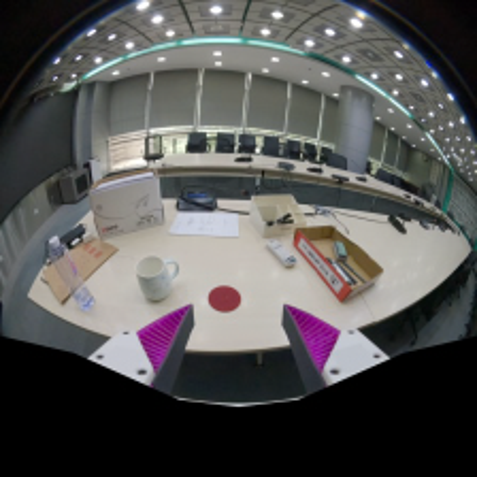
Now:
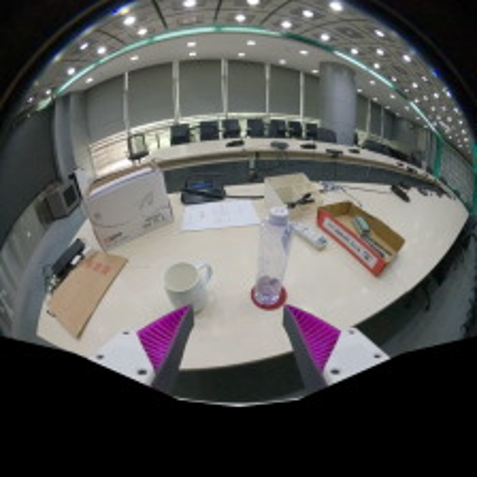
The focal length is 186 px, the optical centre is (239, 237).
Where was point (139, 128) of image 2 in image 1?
[158, 130]
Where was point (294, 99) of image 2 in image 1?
[313, 121]
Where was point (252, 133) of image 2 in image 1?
[265, 150]
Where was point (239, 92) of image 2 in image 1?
[259, 108]
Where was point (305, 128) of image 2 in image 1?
[320, 152]
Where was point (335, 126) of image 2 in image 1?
[348, 152]
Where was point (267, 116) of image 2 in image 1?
[284, 135]
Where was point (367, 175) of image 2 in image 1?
[372, 205]
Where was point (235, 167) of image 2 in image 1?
[241, 182]
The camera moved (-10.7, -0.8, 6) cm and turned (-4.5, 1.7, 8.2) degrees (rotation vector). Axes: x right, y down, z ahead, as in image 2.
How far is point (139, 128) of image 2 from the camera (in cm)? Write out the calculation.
In image 1: (158, 130)
Lens distortion: too large to triangulate
Depth ≈ 373.4 cm
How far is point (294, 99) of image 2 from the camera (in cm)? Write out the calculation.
In image 1: (313, 121)
Lens distortion: too large to triangulate
Depth ≈ 461.2 cm
